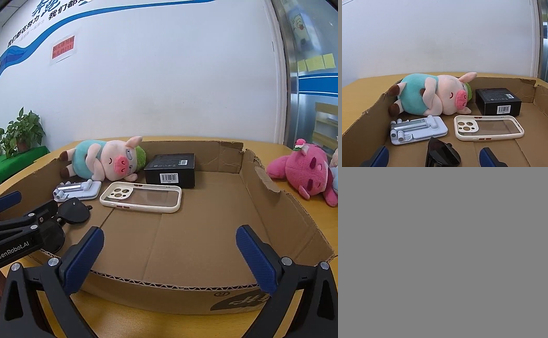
### Distance of the phone case at (487, 127) from the lens in m? Just the number.
0.263

### In the actual world, pixel (348, 109) is how far from the cardboard tray at (350, 141) in m? Just the number.
0.315

### Estimate how far the phone stand at (416, 130) lies from the black box at (498, 101) in the physical scene. Report lengths in m. Just the number.
0.190

### How far back from the lens is the phone stand at (416, 130) in m? Just the number.
0.230

